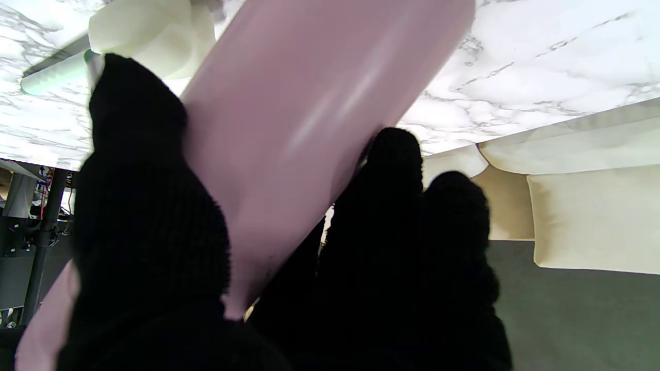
The depth of point column 213, row 154 exceeds that of point column 160, row 172 by 2.9 cm.
Point column 257, row 194 has a depth from the camera of 9.6 cm.
The z-distance from the camera to point column 631, row 225 is 36.7 cm.
